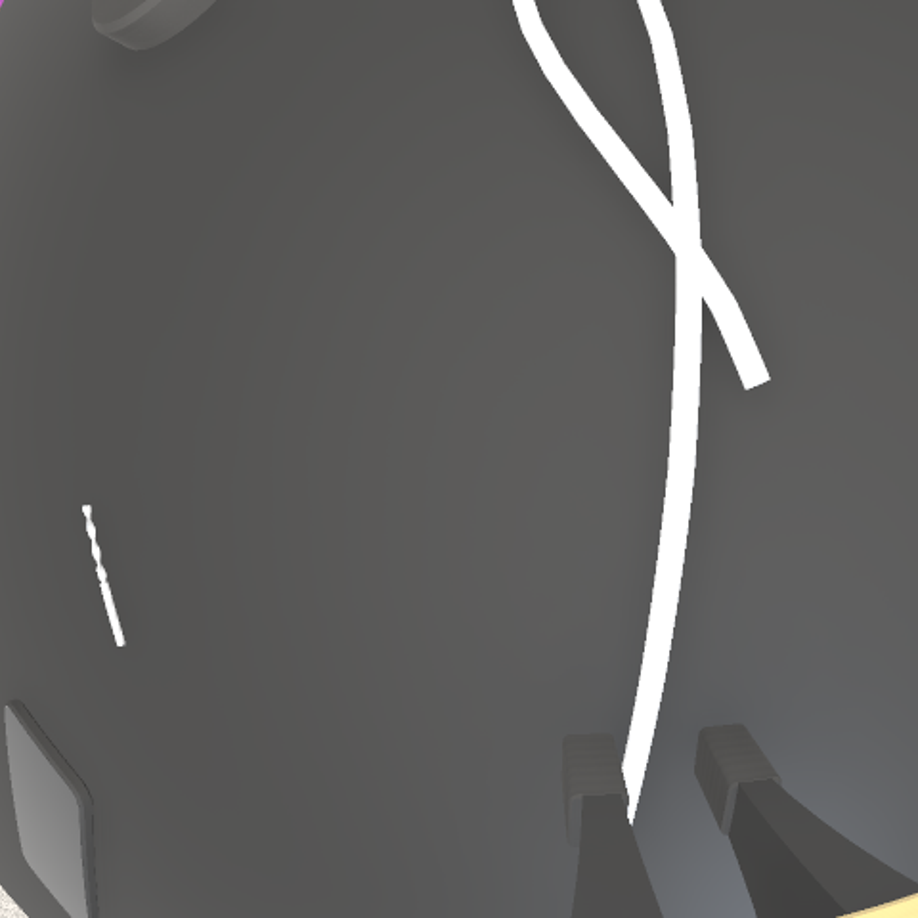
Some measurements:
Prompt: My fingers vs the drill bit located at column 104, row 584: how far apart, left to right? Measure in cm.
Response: 16.6 to the left

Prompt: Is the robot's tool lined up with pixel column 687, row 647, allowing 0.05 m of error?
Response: Yes

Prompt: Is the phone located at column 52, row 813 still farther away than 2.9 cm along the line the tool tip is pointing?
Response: Yes

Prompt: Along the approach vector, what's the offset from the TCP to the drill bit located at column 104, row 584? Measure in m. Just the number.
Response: 0.054

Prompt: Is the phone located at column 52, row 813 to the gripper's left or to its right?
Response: left

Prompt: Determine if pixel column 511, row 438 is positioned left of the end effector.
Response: Yes

